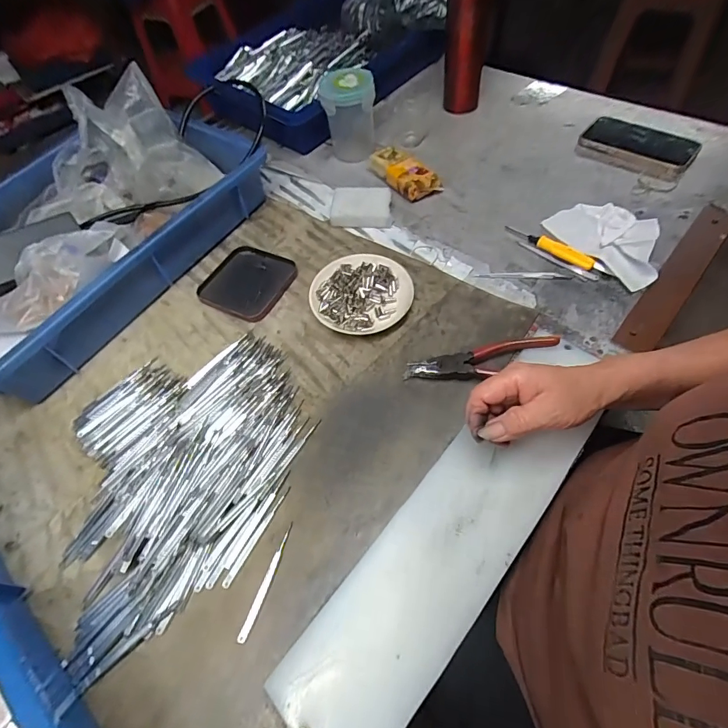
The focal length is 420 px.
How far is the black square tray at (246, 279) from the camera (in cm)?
54.1
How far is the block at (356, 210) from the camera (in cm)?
58.4
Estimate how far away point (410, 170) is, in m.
0.589
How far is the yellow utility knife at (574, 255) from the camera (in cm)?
49.7
